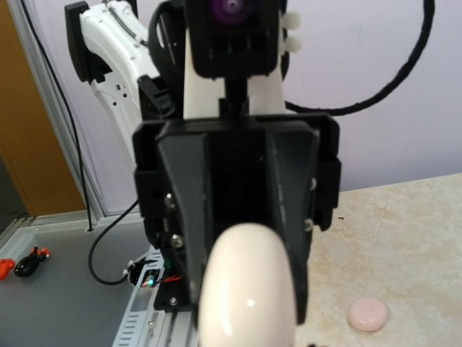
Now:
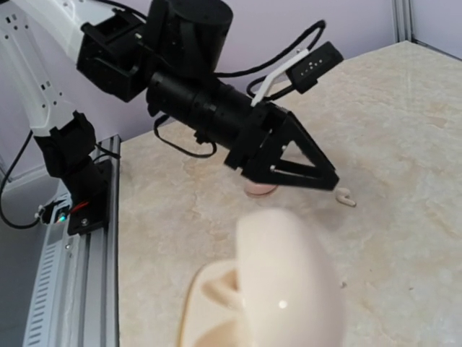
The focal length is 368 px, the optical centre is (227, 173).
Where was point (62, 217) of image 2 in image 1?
[150, 281]
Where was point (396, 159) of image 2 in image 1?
out of view
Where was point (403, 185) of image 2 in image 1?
out of view
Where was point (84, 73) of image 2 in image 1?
moved
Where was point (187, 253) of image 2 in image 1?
out of view
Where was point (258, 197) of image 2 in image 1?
[359, 333]
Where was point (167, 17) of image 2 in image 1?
moved
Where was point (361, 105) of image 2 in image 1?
out of view
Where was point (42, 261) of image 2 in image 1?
[122, 328]
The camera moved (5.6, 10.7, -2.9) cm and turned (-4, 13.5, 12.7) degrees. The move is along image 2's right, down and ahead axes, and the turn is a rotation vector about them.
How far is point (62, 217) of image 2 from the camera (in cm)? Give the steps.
In image 1: (150, 281)
Lens distortion: too large to triangulate
Estimated depth ≈ 60.0 cm
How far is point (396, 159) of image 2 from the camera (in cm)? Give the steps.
In image 1: out of view, so can't triangulate
Estimated depth ≈ 47.8 cm
